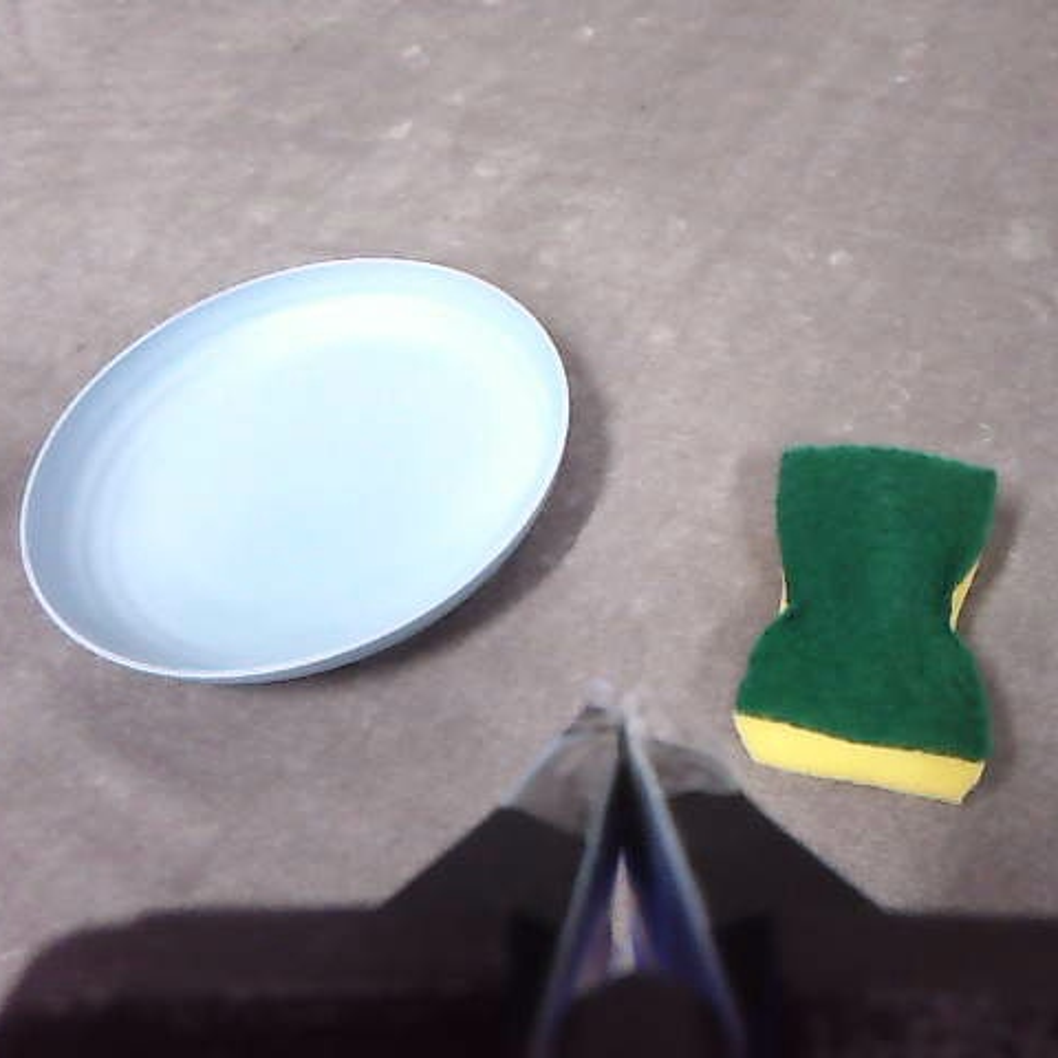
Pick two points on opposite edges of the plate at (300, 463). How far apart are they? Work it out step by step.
Actual size ≈ 20.2 cm
Opposite edges: (26, 574), (565, 372)
Size in pixels = sqrt((565 - 26)^2 + (574 - 372)^2) = 576 px
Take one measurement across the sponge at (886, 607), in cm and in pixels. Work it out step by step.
Actual size ≈ 10.3 cm
Opposite edges: (853, 783), (915, 453)
Size in pixels = sqrt((915 - 853)^2 + (783 - 453)^2) = 336 px
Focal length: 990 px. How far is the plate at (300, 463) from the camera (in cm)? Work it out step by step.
Distance = focal length * actual size / size in pixels = 990 * 20.2 / 576 = 34.7 cm
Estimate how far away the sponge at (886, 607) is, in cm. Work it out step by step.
Distance = focal length * actual size / size in pixels = 990 * 10.3 / 336 = 30.3 cm
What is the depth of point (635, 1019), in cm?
9.3
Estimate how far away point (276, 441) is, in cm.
39.4
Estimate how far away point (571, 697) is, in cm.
31.7
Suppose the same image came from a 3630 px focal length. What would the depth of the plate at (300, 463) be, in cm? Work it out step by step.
Distance = focal length * actual size / size in pixels = 3630 * 20.2 / 576 = 127.3 cm
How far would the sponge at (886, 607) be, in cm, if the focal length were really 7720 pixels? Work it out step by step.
Distance = focal length * actual size / size in pixels = 7720 * 10.3 / 336 = 236.7 cm
